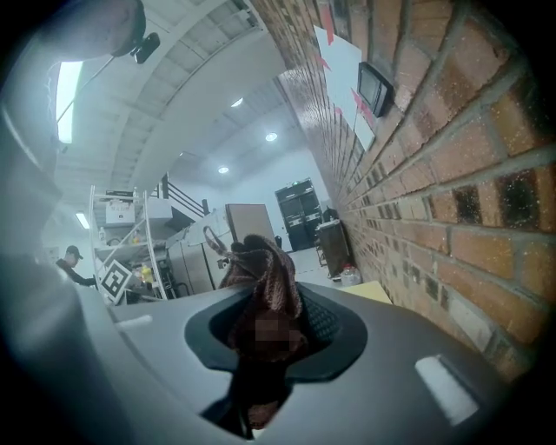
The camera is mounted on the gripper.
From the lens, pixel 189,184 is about 4.75 m away.
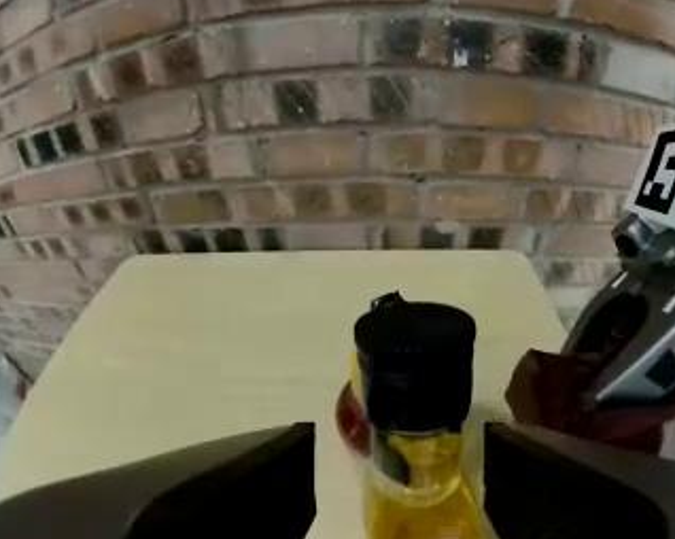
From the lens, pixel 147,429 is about 0.27 m away.
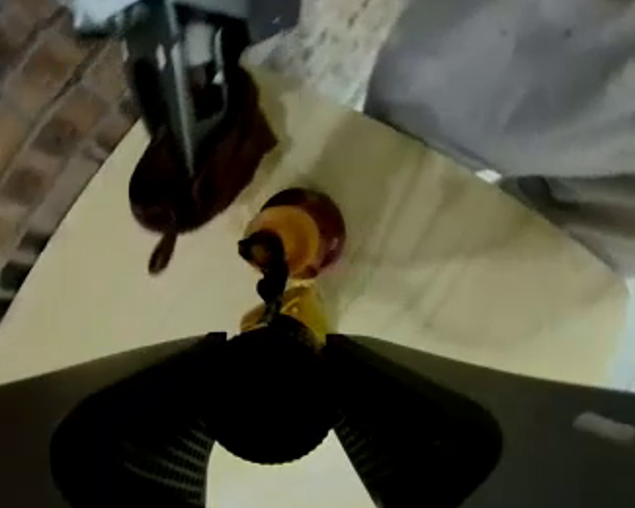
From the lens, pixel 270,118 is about 0.30 m away.
